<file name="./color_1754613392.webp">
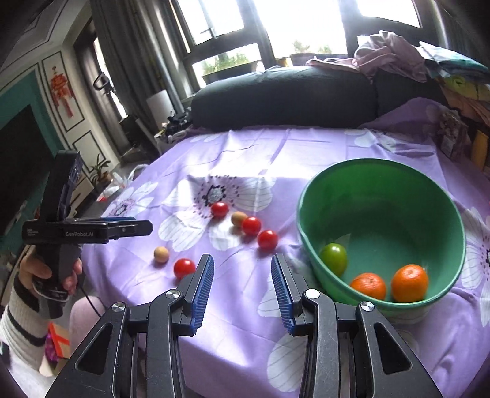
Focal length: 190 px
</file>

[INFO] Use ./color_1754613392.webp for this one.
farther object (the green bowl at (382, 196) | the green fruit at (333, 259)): The green bowl
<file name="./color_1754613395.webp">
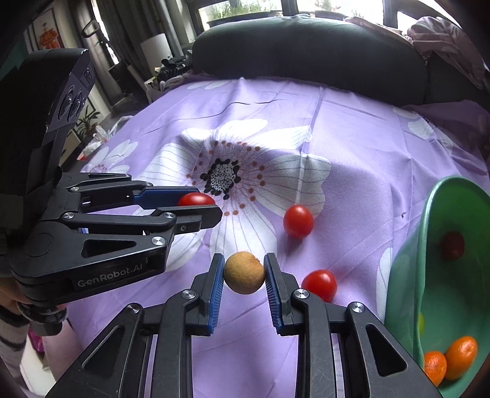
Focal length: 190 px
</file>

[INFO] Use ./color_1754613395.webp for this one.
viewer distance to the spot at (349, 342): 5.3 cm
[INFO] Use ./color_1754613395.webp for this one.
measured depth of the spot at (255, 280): 10.4 cm
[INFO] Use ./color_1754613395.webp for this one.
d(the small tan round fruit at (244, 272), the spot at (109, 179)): 12.8 cm
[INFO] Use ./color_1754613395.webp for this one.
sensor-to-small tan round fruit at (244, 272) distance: 10.4 cm
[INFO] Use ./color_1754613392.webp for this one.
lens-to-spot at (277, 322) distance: 14.8 cm
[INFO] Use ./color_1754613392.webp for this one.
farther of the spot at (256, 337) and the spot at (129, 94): The spot at (129, 94)
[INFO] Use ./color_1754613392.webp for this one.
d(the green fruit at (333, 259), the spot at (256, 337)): 11.3 cm
